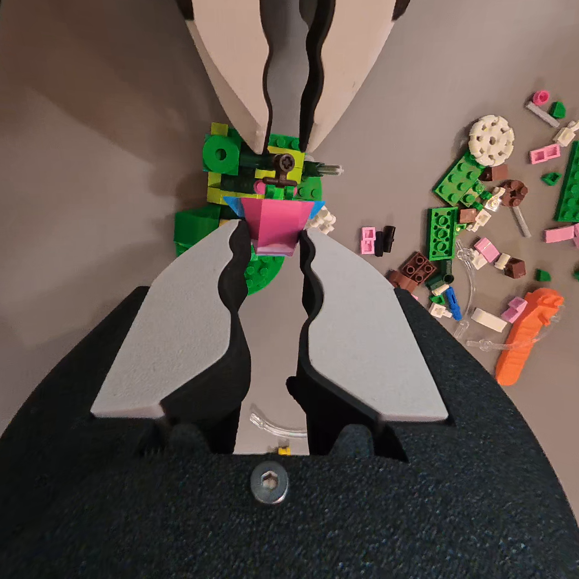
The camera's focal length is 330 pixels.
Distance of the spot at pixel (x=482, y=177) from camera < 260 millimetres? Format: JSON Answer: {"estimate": true}
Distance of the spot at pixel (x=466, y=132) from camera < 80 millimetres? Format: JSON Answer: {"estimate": false}
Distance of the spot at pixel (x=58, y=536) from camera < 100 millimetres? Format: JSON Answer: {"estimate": true}
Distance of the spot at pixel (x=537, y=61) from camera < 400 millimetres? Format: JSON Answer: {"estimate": true}
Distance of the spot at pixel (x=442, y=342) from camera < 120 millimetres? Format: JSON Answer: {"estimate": true}
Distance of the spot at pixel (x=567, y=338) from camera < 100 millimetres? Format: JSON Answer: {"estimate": false}
